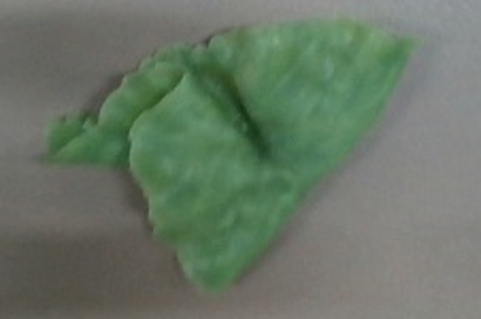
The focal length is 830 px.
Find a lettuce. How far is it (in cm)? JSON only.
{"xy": [235, 137], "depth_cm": 29.3}
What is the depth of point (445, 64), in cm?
30.0
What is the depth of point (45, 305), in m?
0.320
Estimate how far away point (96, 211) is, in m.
0.313
